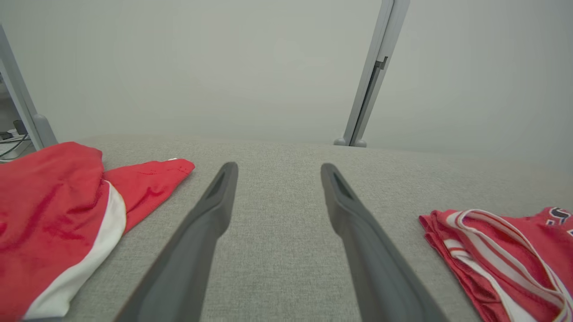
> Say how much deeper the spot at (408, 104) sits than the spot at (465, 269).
18.9 inches
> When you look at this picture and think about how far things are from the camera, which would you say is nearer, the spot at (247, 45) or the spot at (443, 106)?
the spot at (247, 45)
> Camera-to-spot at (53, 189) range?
7.3 inches
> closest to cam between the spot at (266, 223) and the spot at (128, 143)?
the spot at (266, 223)
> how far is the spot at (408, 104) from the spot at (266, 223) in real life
25.3 inches
